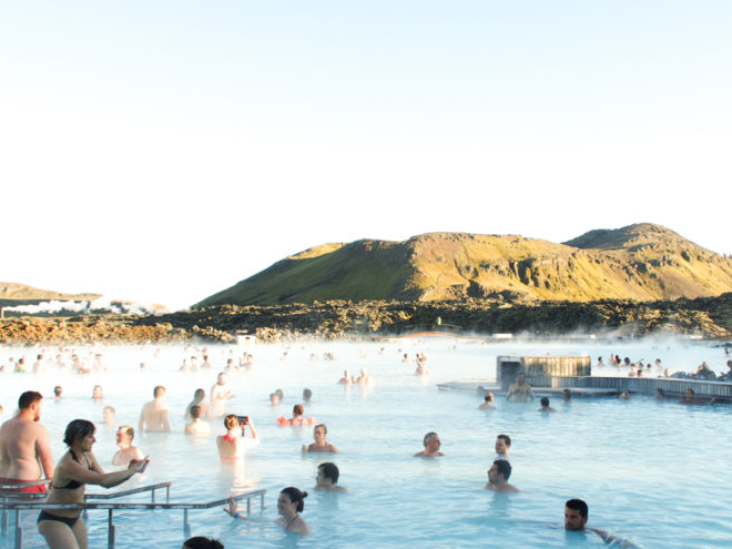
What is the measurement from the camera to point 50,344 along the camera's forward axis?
53.0 metres

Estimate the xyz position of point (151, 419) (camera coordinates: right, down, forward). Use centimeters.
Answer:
(-363, 250, 1335)

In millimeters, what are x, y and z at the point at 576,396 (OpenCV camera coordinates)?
(5343, 3108, 18825)

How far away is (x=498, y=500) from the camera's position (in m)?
8.50

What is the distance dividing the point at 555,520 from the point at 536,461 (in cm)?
326

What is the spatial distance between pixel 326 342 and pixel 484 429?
164ft

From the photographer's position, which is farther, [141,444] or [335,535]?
[141,444]

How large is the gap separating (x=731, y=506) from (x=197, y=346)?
5137 centimetres

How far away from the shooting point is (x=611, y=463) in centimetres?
1053

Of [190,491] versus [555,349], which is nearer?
[190,491]

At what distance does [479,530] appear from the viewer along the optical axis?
7.38 meters

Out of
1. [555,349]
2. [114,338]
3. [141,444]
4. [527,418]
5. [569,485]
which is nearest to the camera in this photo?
[569,485]

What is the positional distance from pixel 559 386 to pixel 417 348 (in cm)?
2917

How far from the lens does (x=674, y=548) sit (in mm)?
6495

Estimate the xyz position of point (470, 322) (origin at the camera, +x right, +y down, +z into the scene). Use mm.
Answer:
(10428, 4761, 74539)

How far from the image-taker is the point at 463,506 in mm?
8345

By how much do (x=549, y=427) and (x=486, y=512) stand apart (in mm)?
6519

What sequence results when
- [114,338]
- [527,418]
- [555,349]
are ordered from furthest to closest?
[114,338]
[555,349]
[527,418]

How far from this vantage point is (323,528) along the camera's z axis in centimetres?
754

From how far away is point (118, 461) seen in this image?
950 centimetres

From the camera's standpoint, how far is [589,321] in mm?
63213

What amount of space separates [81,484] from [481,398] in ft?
48.4

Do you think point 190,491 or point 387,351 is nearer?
point 190,491
